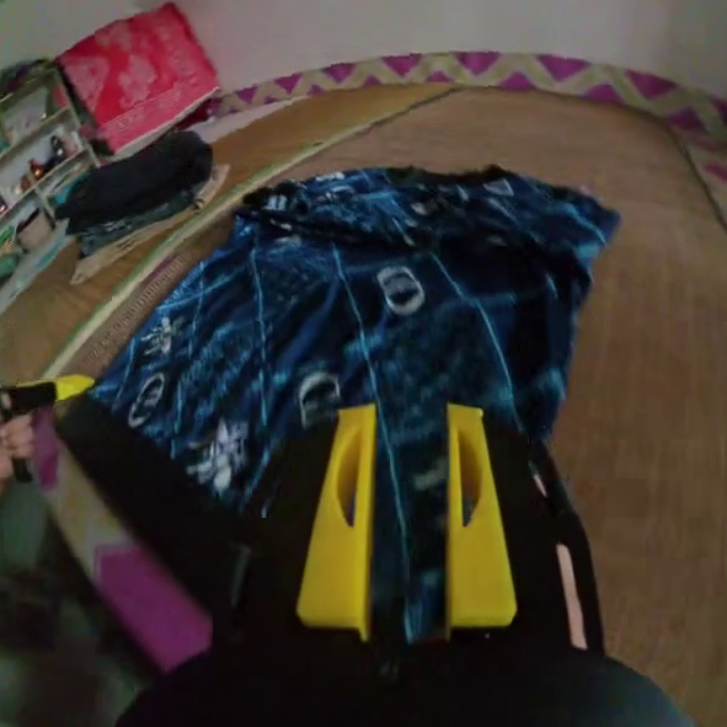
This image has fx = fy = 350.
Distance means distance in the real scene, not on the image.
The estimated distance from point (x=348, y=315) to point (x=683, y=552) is 448 mm.
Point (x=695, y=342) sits 307 mm from the camera.
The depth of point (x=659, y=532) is 208 mm.
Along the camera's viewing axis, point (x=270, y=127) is 1452 mm out.
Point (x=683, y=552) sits 187 mm from the camera.
